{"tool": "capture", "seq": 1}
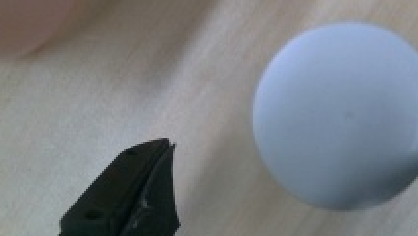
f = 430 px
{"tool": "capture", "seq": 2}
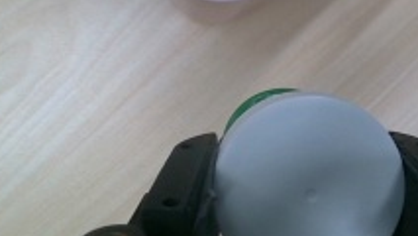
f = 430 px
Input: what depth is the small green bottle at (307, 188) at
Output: 8.6 centimetres
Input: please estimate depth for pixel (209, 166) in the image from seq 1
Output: 14.4 centimetres
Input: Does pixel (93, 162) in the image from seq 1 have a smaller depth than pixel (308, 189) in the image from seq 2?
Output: no
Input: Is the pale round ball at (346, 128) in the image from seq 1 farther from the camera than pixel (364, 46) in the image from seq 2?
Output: no
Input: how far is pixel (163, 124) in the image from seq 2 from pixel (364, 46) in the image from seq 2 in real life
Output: 13.6 centimetres
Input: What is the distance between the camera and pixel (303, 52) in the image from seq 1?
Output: 8.8 centimetres
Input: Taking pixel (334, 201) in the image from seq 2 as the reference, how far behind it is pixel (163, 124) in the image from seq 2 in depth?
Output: 18.2 centimetres
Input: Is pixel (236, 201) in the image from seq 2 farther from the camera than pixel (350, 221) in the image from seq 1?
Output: no
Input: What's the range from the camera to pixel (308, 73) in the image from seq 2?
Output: 26.7 centimetres
